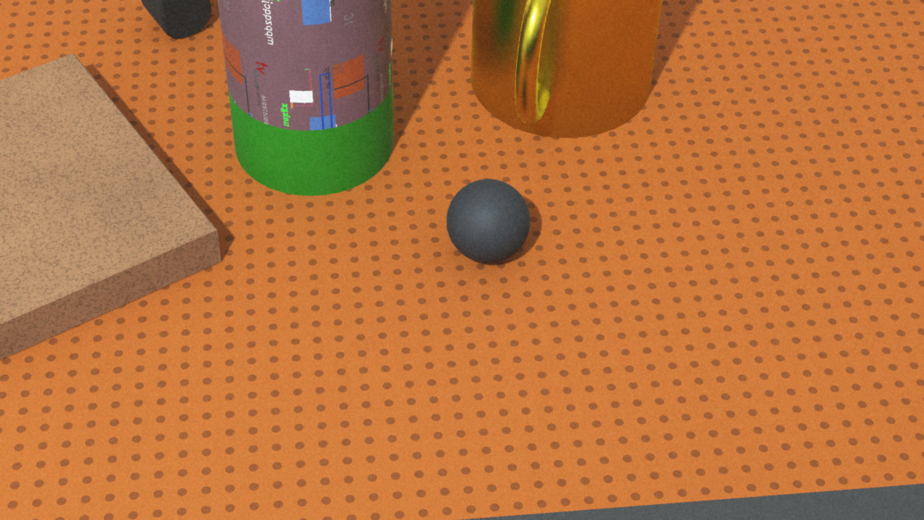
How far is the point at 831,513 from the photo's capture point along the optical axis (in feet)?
1.337

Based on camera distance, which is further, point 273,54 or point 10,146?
point 10,146

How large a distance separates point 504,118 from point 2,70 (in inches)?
9.96

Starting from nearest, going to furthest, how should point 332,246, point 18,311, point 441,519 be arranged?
point 441,519
point 18,311
point 332,246

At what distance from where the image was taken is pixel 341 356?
0.663 metres

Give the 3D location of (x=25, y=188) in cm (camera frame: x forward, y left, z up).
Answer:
(70.0, 19.3, 3.2)

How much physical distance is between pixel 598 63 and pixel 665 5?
123 mm

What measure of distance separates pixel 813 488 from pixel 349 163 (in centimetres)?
25.4

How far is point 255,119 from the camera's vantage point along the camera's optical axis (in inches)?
27.85

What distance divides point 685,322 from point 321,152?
180 mm

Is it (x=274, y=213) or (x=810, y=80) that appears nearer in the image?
(x=274, y=213)

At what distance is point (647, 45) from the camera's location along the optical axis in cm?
74.8

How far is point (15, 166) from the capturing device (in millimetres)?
710

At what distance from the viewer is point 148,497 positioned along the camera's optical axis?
611 mm

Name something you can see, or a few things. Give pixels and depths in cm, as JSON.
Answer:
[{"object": "mug", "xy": [574, 63], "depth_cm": 72.9}]

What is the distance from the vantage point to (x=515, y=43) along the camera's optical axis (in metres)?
0.731

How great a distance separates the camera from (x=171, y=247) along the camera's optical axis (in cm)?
67.6

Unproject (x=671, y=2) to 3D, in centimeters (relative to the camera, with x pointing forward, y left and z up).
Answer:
(84.0, -11.2, 13.7)
